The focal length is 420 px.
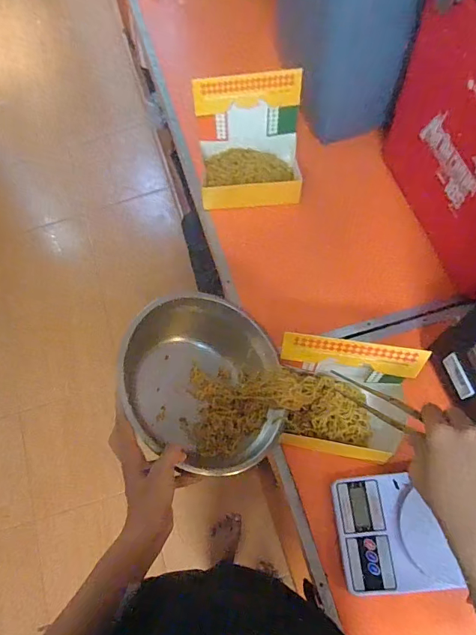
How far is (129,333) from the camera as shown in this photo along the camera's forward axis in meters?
0.498

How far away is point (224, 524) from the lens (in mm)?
1247

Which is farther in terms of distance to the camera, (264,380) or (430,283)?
(430,283)

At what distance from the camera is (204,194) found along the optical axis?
0.798 meters

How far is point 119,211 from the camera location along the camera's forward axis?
1904mm

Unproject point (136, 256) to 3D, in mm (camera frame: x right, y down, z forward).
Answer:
(-447, -251, 1907)

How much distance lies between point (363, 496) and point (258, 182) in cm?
56.0

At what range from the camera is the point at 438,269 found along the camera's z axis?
747 millimetres

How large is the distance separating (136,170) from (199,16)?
0.990 metres

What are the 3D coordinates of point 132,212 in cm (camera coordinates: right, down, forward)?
(-45.5, -43.0, 189.0)

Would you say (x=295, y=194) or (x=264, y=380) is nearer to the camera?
(x=264, y=380)

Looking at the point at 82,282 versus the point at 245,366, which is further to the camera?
the point at 82,282

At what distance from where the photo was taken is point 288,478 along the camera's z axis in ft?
1.965

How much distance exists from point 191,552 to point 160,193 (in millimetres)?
1440

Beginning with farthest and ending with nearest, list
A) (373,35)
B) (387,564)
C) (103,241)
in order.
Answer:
(103,241) > (373,35) > (387,564)

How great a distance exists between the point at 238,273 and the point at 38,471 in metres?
1.075

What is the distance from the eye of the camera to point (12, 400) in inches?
60.38

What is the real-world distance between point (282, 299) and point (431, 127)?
0.342m

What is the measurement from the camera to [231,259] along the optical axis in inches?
31.97

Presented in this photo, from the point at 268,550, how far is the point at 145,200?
4.807 feet

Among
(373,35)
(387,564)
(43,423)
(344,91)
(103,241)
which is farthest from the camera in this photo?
(103,241)

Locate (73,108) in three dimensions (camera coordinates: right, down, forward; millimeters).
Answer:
(-743, -914, 2056)

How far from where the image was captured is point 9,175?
6.338ft
